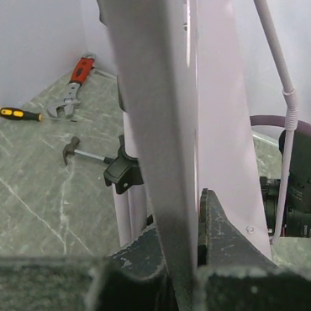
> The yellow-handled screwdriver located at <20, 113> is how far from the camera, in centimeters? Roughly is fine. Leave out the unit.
83
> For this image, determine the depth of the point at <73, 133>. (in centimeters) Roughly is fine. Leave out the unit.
82
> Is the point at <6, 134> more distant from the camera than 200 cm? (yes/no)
no
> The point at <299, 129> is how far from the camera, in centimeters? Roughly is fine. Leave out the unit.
27
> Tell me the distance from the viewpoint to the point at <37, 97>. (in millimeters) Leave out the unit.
898
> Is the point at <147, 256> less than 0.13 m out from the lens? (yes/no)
yes
